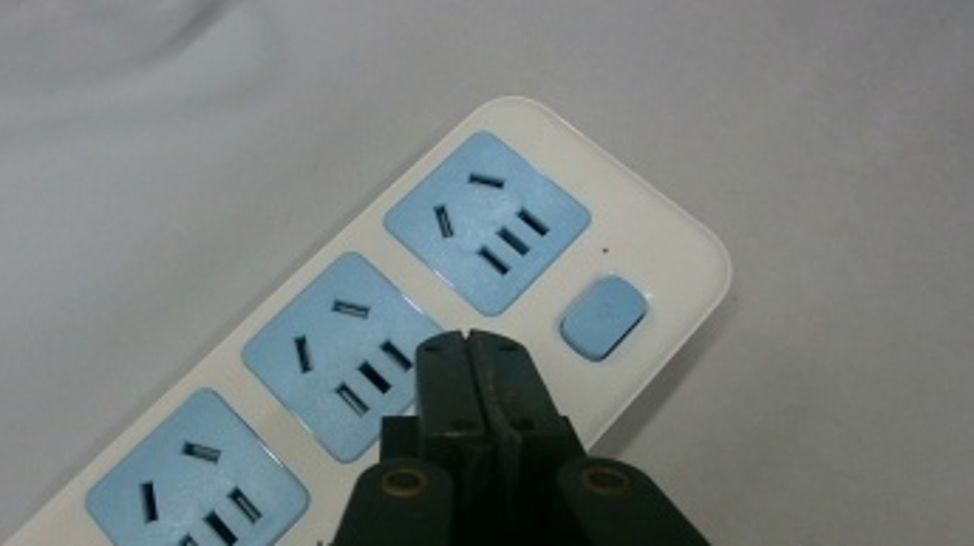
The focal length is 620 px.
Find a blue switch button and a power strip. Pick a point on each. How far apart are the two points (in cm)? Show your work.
Blue switch button: at (604, 312), depth ≈ 12.8 cm
Power strip: at (522, 244), depth ≈ 13.5 cm
Difference in the image plane ≈ 2.2 cm
Depth difference = 13.5 - 12.8 = 0.7 cm
Distance = sqrt(difference in the image plane^2 + depth difference^2) = sqrt(2.2^2 + 0.7^2) = 2.3 cm
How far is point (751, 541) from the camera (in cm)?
14.2
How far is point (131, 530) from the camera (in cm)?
12.1
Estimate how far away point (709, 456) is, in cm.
14.8
